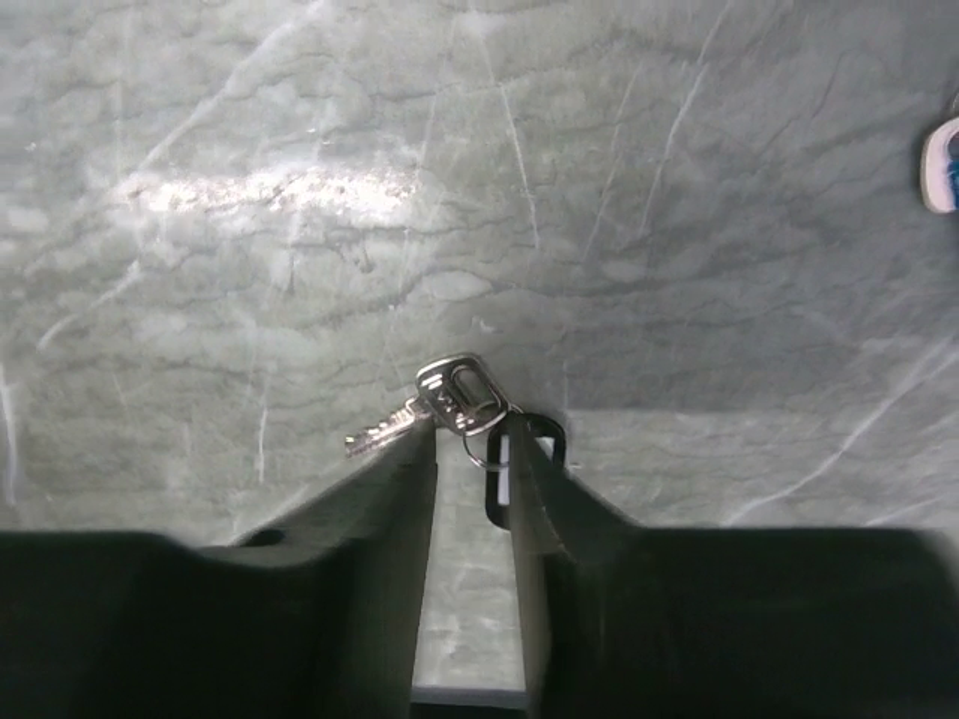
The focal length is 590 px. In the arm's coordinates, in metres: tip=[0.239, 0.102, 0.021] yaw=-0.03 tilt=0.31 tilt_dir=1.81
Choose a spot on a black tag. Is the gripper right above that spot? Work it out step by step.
Black tag: at (498, 456)
Spot straight below the gripper: (475, 401)
Error right in the picture ≈ 0.006 m
Error up in the picture ≈ -0.020 m
Picture right, in the arm's axes = (cos(yaw), sin(yaw)) = (cos(-0.03), sin(-0.03)) = (1.000, -0.030)
Picture up, in the arm's axes = (-sin(yaw), cos(yaw)) = (0.030, 1.000)
Move = error right × picture right + error up × picture up = 0.006 × (1.000, -0.030) + (-0.020) × (0.030, 1.000) = (0.005, -0.020) m
Target = tip + move = (0.239, 0.102) + (0.005, -0.020) = (0.244, 0.082) m
Distance to move = √(0.005² + (-0.020)²) = 0.021 m
Lined up (within 0.02 m)? 0.021 ≥ 0.02, so no
